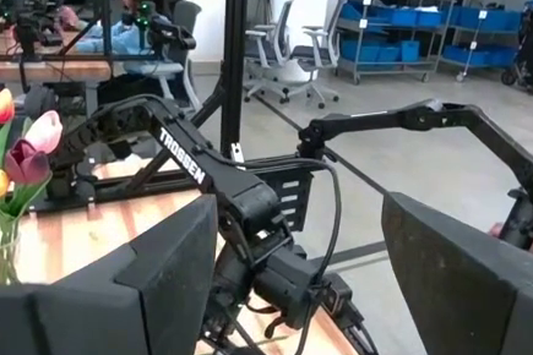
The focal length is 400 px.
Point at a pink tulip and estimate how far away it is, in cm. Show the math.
Pixel: (42, 136)
Edge pixels: (35, 120), (58, 143)
Size in pixels = √((58 - 35)² + (143 - 120)²) = 33 px
Real size ≈ 3.2 cm
Distance = focal length · real size / size in pixels = 400 · 3.2 / 33 = 38.8 cm
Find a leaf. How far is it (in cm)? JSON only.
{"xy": [1, 137], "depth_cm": 50.1}
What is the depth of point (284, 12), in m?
3.99
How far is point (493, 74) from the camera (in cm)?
641.1
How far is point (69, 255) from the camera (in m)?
0.68
